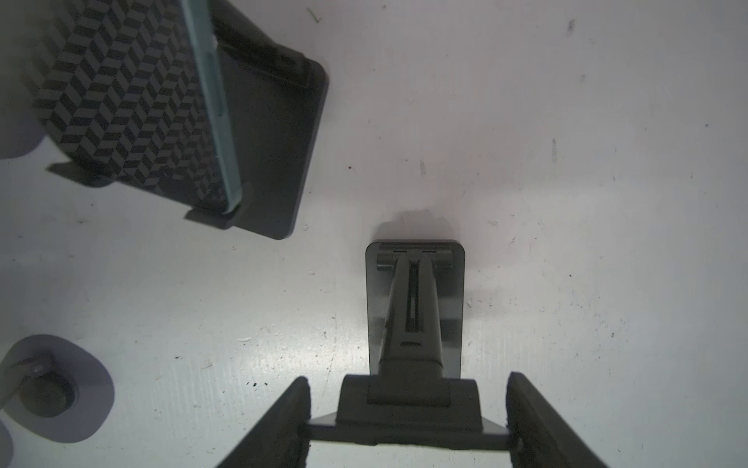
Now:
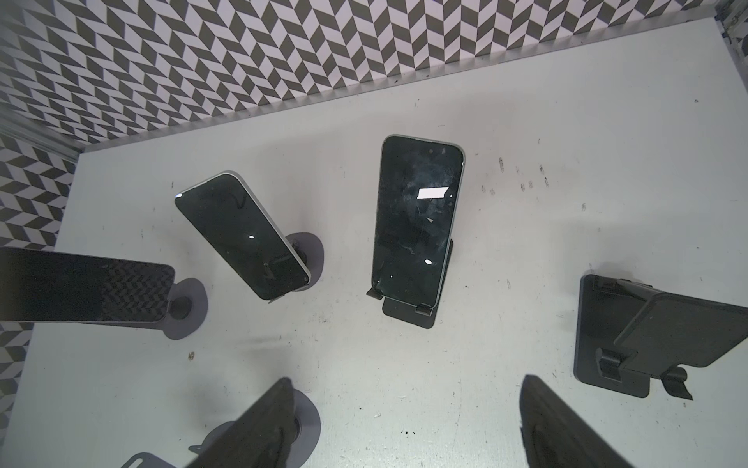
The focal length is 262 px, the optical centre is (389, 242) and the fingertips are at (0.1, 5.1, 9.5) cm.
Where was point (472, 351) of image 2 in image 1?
[352, 275]
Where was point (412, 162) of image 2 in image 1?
out of view
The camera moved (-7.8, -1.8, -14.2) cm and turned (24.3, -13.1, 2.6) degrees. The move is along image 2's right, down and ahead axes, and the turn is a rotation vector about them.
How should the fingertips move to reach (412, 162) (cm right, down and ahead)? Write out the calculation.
Match in image 1: out of view, so can't triangulate
Estimated depth ≈ 21.9 cm
Right of the camera ≈ 1.9 cm
Down from the camera ≈ -6.3 cm
From the fingertips = (right, down, depth) - fingertips = (1.9, -6.3, 21.9) - (0.1, 5.1, 9.5) = (1.8, -11.4, 12.4) cm
If I closed now, would that point be between the fingertips? no
